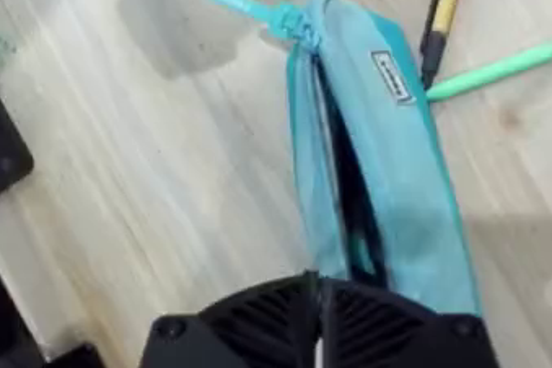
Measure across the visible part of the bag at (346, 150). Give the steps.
Actual size ≈ 8.6 cm
Endpoints: (293, 171), (432, 119)
Size in the image = √((432 − 293)² + (171 − 119)²) = 148 px
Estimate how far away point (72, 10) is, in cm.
41.6
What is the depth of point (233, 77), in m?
0.40
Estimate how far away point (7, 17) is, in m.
0.43
